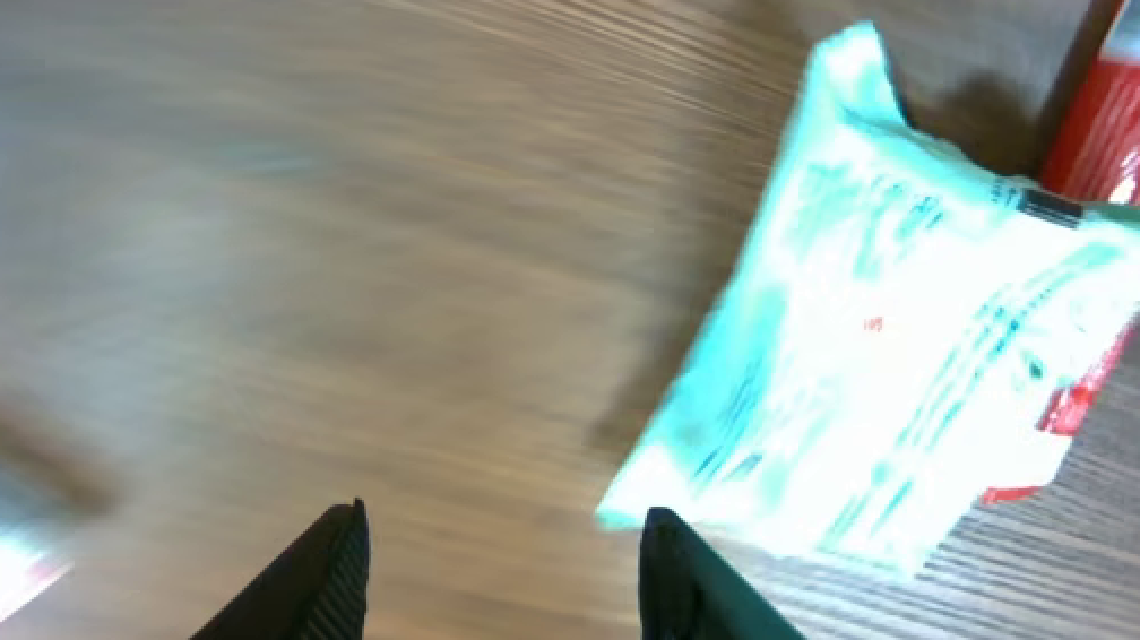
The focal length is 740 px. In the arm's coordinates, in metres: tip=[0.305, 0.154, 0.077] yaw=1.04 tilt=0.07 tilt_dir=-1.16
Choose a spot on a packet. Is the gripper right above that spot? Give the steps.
Packet: pixel (939, 288)
Where the gripper would land: (518, 253)
Gap right in the picture: about 0.083 m
Gap up in the picture: about 0.006 m, ignoring height (the point only appears below the landing spot because of the viewpoint)
Picture right, in the arm's axes = (cos(yaw), sin(yaw)) = (cos(1.04), sin(1.04)) = (0.506, 0.862)
Picture up, in the arm's axes = (-sin(yaw), cos(yaw)) = (-0.862, 0.506)
Move = gap right * picture right + gap up * picture up = 0.083 * (0.506, 0.862) + 0.006 * (-0.862, 0.506) = (0.037, 0.075) m
Target = tip + move = (0.305, 0.154) + (0.037, 0.075) = (0.342, 0.229) m
Distance to move = sqrt(0.037^2 + 0.075^2) = 0.084 m
Lined up (within 0.02 m)? 0.084 >= 0.02, so no
